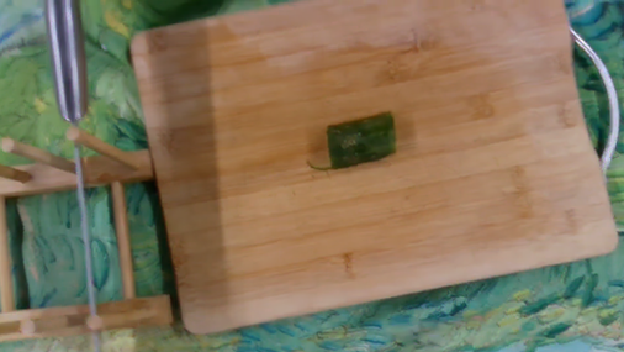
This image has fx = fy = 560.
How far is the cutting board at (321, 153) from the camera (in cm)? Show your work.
Actual span ≈ 33.1 cm
Opposite edges: (158, 185), (579, 103)
Span in pixels = sqrt((579 - 158)^2 + (185 - 103)^2) = 429 px
Depth = focal length * actual span / span in pixels = 560 * 33.1 / 429 = 43.2 cm
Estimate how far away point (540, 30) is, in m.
0.433
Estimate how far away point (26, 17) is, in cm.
45.3
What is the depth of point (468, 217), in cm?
42.7
